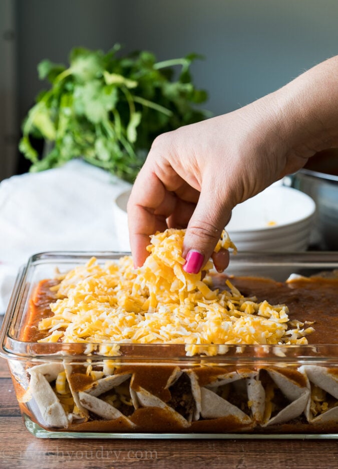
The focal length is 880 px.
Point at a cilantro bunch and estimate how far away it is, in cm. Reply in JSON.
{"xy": [109, 109], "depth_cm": 101.0}
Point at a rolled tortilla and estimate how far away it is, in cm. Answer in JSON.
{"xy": [47, 402], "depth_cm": 54.6}
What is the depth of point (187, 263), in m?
0.613
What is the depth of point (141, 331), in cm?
56.4
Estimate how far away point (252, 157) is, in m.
0.601
